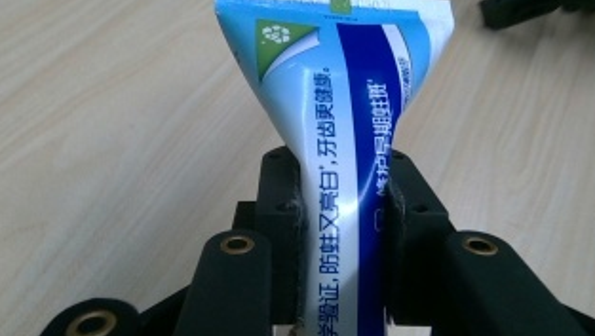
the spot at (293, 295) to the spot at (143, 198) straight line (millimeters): 112
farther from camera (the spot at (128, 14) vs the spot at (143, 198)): spot at (128, 14)
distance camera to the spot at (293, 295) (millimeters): 81
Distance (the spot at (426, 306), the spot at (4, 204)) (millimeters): 160
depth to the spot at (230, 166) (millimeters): 187
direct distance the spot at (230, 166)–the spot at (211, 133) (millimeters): 19
